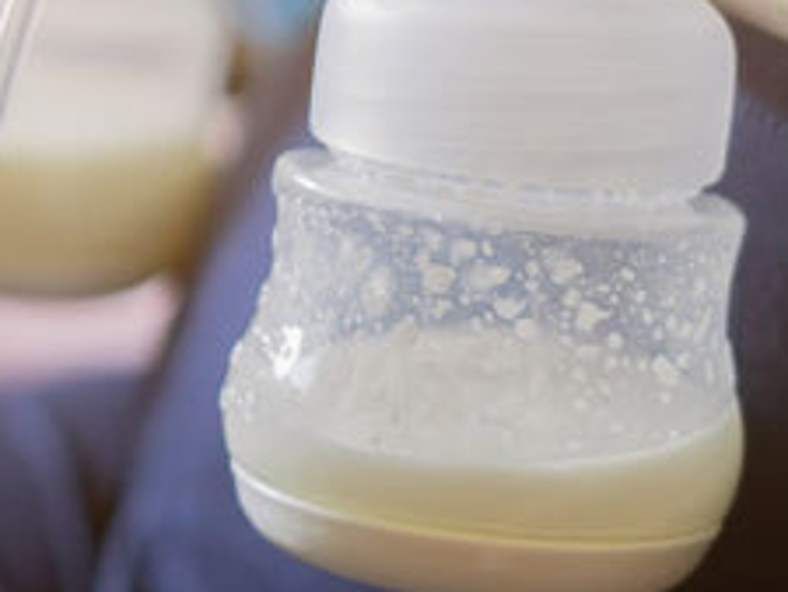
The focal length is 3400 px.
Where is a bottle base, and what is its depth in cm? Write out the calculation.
Pixel: (471, 555)
Endpoints: (253, 527), (684, 579)
Size in the image = sqrt((684 - 253)**2 + (579 - 527)**2) = 434 px
Actual size ~ 5.4 cm
Distance = focal length * actual size / size in the image = 3400 * 5.4 / 434 = 42.3 cm
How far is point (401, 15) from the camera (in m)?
0.424
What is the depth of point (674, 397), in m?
0.429
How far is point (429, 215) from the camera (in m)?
0.426
